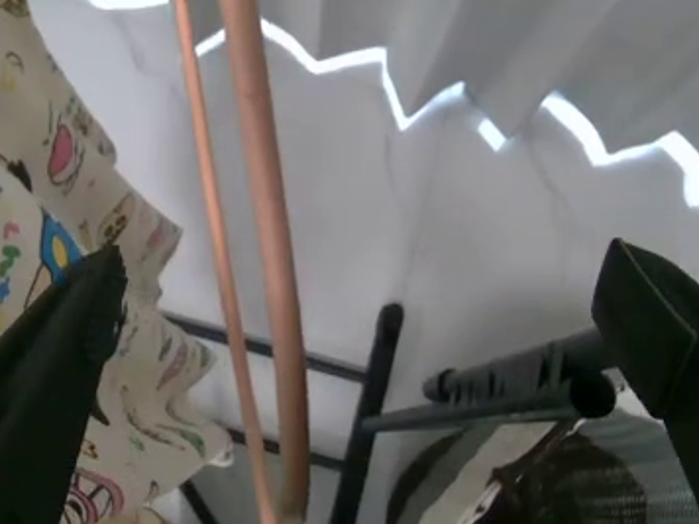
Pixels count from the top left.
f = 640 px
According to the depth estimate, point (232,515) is 95.3 centimetres from the camera.
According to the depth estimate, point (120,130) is 107.4 centimetres from the camera.
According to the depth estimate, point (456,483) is 65.9 centimetres from the camera.
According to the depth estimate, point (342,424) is 100.7 centimetres from the camera.
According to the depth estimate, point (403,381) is 104.0 centimetres from the camera.
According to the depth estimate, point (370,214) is 109.8 centimetres from the camera.
